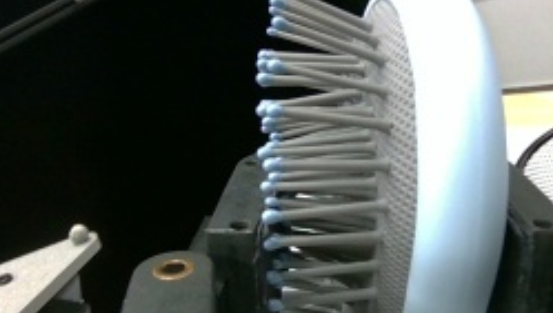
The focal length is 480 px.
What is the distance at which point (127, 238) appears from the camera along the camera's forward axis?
4.493 feet

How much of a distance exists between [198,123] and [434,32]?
1398mm

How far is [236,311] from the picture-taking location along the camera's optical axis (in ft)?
0.25

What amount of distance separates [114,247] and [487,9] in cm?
133.3

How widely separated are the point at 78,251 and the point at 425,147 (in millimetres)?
130

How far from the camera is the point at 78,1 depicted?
1196 mm

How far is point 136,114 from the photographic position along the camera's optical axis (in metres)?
1.36

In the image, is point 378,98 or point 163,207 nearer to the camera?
point 378,98

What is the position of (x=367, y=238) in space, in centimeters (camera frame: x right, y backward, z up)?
(1.5, -7.8, -1.3)

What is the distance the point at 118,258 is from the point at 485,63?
1.40 m

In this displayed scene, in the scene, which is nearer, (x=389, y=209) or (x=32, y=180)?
(x=389, y=209)

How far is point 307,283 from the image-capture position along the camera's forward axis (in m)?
0.08

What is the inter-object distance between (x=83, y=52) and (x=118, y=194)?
0.38 m

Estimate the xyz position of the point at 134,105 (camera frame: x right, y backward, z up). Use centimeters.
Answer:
(-37.9, -135.9, 13.9)

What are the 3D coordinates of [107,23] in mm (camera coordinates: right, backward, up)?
(-431, -1304, 345)

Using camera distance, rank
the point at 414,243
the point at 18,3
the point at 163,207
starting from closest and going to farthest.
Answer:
the point at 414,243
the point at 18,3
the point at 163,207

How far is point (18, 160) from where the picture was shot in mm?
1229

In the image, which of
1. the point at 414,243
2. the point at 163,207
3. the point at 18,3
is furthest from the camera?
the point at 163,207

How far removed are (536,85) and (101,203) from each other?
4.563 feet

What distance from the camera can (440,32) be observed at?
0.07m

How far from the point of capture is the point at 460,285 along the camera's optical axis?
68mm

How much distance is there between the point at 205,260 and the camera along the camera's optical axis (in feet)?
0.25

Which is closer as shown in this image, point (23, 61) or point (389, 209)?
point (389, 209)
